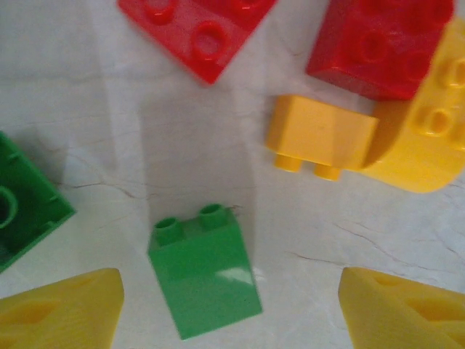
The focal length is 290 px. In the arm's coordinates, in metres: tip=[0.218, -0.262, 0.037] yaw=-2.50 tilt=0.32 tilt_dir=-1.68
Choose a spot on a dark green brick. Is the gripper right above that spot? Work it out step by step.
Dark green brick: pixel (22, 204)
Where the gripper would land: (227, 275)
Offset right in the image ≈ -0.062 m
Offset up in the image ≈ 0.027 m
Image right, in the arm's axes = (cos(yaw), sin(yaw)) = (cos(-2.50), sin(-2.50)) = (-0.801, -0.598)
Image up, in the arm's axes = (-sin(yaw), cos(yaw)) = (0.598, -0.801)
Move = offset right * image right + offset up * image up = -0.062 * (-0.801, -0.598) + 0.027 * (0.598, -0.801) = (0.066, 0.015) m
New position = tip + move = (0.218, -0.262) + (0.066, 0.015) = (0.284, -0.247) m
Distance to move = sqrt(0.066^2 + 0.015^2) = 0.068 m
Lined up (within 0.02 m)? 0.068 >= 0.02, so no
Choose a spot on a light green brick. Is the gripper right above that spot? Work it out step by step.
Light green brick: pixel (205, 270)
Where the gripper would land: (227, 275)
Offset right in the image ≈ -0.007 m
Offset up in the image ≈ 0.003 m
Image right, in the arm's axes = (cos(yaw), sin(yaw)) = (cos(-2.50), sin(-2.50)) = (-0.801, -0.598)
Image up, in the arm's axes = (-sin(yaw), cos(yaw)) = (0.598, -0.801)
Move = offset right * image right + offset up * image up = -0.007 * (-0.801, -0.598) + 0.003 * (0.598, -0.801) = (0.007, 0.002) m
New position = tip + move = (0.218, -0.262) + (0.007, 0.002) = (0.225, -0.260) m
Distance to move = sqrt(0.007^2 + 0.002^2) = 0.007 m
Lined up (within 0.02 m)? 0.007 < 0.02, so yes
